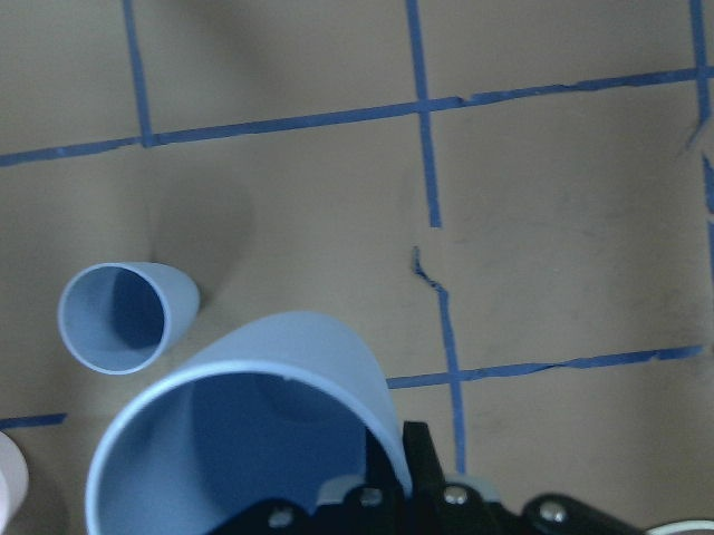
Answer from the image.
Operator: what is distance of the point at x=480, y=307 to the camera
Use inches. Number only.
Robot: 17.9
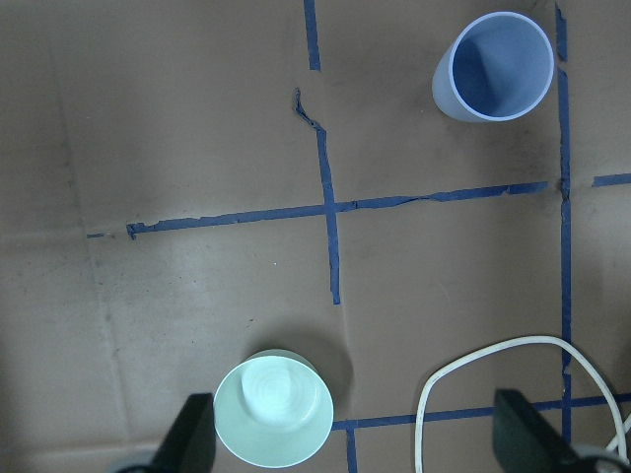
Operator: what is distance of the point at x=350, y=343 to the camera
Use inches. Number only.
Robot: 19.0
